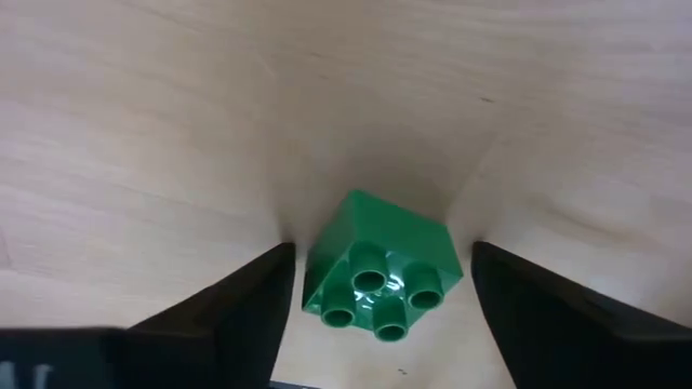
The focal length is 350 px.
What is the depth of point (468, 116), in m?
0.079
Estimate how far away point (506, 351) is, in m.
0.087
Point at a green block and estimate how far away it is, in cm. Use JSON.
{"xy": [383, 271], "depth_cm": 8.4}
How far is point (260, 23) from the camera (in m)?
0.066
